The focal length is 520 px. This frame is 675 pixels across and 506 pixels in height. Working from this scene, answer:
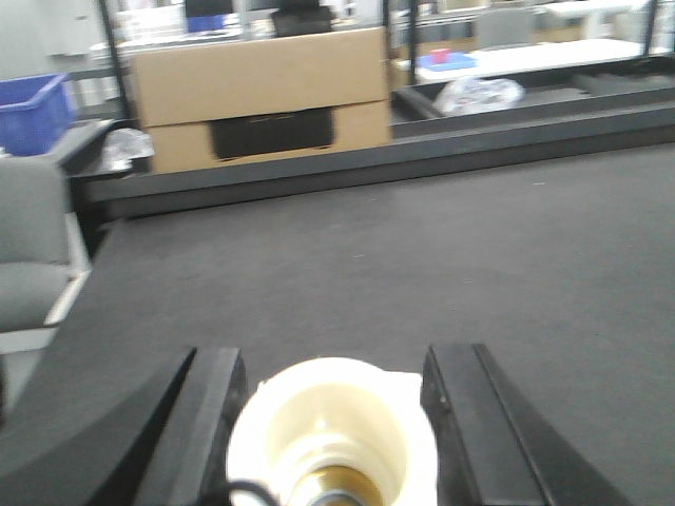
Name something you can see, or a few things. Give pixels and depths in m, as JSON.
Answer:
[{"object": "belt", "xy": [423, 244], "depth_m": 0.819}, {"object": "cardboard box", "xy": [257, 100], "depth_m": 0.985}, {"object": "blue crate", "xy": [33, 111], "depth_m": 1.485}]

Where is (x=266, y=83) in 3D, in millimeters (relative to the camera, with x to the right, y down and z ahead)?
(-111, -273, 976)

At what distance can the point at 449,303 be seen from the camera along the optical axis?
672 mm

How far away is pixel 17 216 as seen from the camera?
1.22 m

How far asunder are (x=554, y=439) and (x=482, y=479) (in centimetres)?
1.9

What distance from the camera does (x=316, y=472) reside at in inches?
8.73

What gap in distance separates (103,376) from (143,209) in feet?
1.59

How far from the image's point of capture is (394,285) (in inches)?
28.28

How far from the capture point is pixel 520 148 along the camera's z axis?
3.517 feet

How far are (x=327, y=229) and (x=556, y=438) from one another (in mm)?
809

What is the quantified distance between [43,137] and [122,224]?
718mm

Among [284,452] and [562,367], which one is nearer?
[284,452]

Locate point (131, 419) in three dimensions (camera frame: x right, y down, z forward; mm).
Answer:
(-32, 31, 85)

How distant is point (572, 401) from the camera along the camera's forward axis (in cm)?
51.1

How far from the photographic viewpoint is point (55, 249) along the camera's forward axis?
1237mm

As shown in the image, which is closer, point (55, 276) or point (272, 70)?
point (272, 70)

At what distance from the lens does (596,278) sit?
696 mm

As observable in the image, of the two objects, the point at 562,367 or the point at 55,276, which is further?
the point at 55,276
